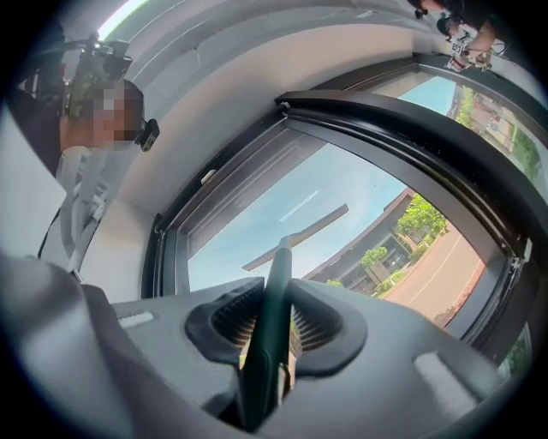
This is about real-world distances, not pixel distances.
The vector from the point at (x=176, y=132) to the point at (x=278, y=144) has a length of 0.44 m.
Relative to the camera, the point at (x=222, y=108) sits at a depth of 0.42 m.
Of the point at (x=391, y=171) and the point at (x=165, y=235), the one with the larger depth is the point at (x=165, y=235).
